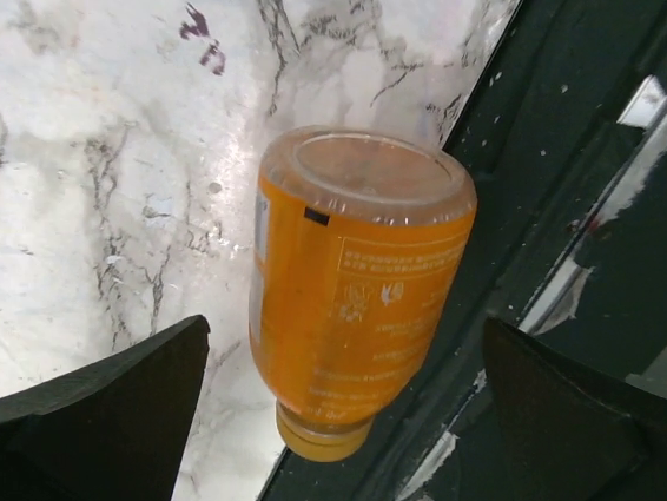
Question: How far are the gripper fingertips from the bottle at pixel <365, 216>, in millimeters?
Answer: roughly 52 millimeters

